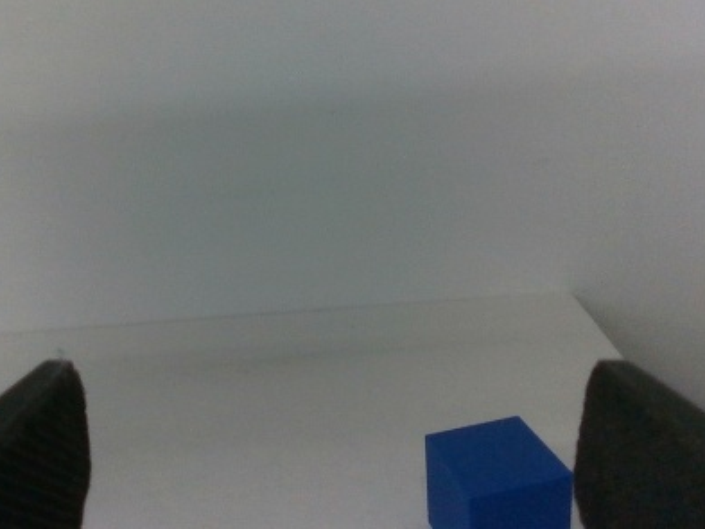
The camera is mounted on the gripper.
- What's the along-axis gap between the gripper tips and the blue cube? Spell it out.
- Eighteen centimetres
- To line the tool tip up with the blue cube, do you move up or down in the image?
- Down
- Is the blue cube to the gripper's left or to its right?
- Right
